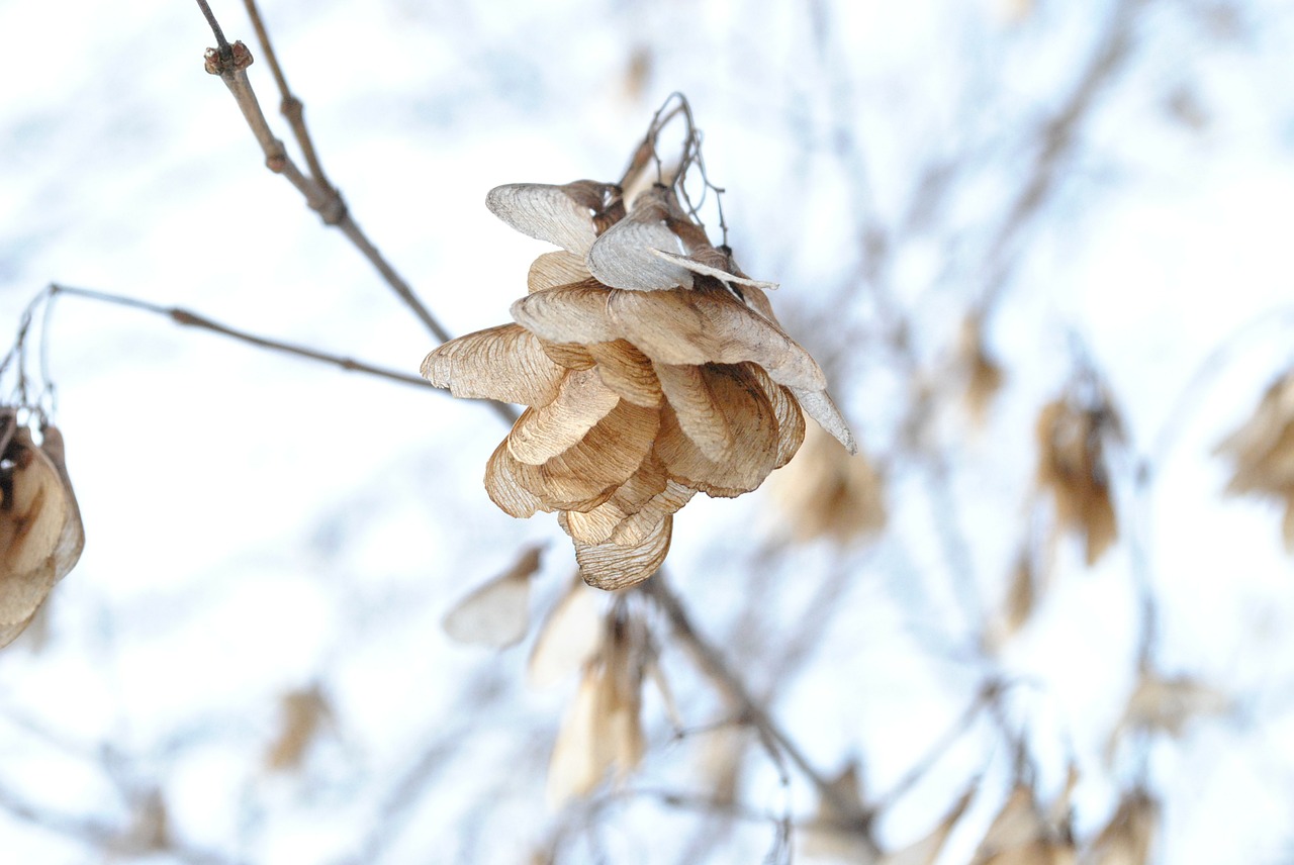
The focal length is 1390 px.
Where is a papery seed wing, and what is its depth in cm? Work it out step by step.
Location: (711, 333)
Endpoints: (607, 303), (825, 375)
Size in pixels = sqrt((825 - 607)**2 + (375 - 303)**2) = 230 px
Real size ~ 2.1 cm
Distance = focal length * real size / size in pixels = 1390 * 2.1 / 230 = 12.7 cm
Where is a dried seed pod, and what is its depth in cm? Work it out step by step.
Location: (632, 371)
Endpoints: (592, 181), (659, 565)
Size in pixels = sqrt((659 - 592)**2 + (565 - 181)**2) = 390 px
Real size ~ 3.8 cm
Distance = focal length * real size / size in pixels = 1390 * 3.8 / 390 = 13.5 cm
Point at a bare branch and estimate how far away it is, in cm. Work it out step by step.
Location: (263, 343)
Endpoints: (54, 285), (516, 412)
Size in pixels = sqrt((516 - 54)**2 + (412 - 285)**2) = 479 px
Real size ~ 6.1 cm
Distance = focal length * real size / size in pixels = 1390 * 6.1 / 479 = 17.7 cm
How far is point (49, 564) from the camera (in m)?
0.156
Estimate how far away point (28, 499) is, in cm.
16.0
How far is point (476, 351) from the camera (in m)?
0.137
